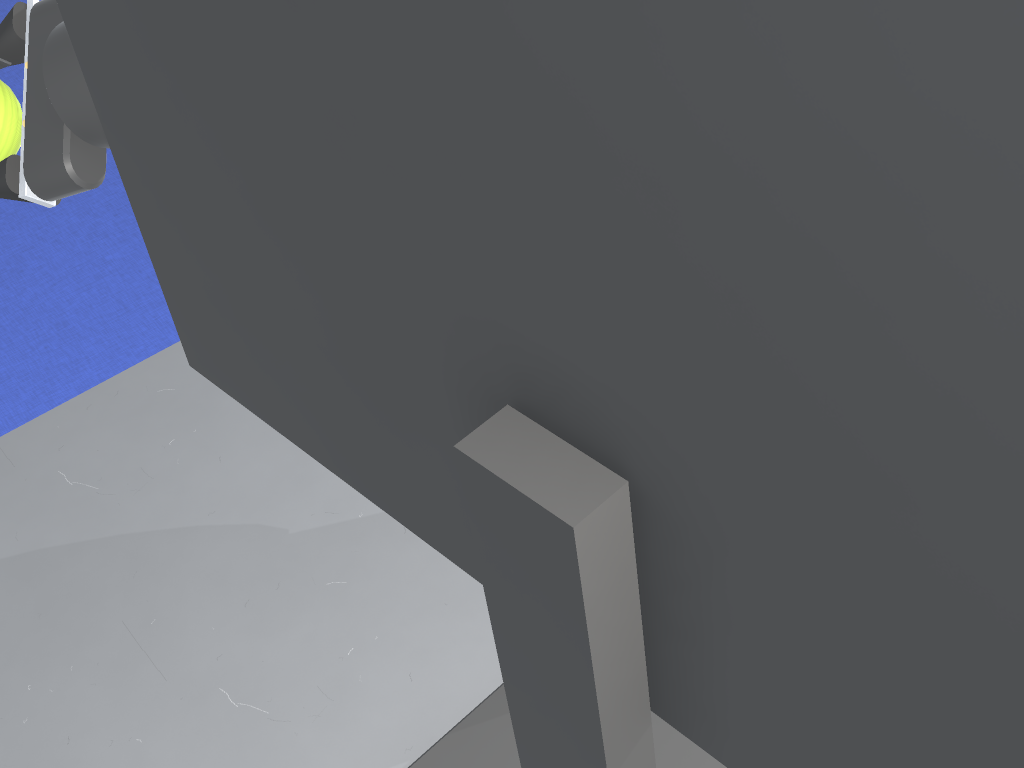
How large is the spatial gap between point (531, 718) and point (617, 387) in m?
0.19

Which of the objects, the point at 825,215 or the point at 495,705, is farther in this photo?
the point at 495,705

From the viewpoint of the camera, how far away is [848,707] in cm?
45.6

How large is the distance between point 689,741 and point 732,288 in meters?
0.39

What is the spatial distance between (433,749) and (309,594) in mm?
133

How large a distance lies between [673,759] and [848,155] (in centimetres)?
44.6

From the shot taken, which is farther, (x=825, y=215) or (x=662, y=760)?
(x=662, y=760)

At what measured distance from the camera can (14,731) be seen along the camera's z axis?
0.78 metres

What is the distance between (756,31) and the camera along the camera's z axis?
0.32 meters

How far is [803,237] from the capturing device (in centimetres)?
34.9

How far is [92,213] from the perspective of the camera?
242.4 cm

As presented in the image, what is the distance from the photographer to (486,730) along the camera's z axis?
28.82 inches

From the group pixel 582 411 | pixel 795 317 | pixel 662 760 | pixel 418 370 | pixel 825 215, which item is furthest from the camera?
pixel 662 760

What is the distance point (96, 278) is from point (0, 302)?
0.15 meters

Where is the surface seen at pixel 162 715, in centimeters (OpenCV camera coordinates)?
(-18.0, 17.1, 77.4)

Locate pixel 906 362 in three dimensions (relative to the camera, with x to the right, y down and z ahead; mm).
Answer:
(91, -5, 347)

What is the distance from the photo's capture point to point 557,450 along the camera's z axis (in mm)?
488

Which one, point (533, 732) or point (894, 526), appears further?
point (533, 732)

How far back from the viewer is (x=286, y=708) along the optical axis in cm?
76.8

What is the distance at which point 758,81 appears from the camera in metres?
0.33

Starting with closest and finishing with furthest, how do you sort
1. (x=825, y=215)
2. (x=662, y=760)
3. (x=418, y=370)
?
(x=825, y=215) < (x=418, y=370) < (x=662, y=760)

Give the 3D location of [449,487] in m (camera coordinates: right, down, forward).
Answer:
(-0.024, 0.040, 0.586)

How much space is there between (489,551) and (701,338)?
15.1cm
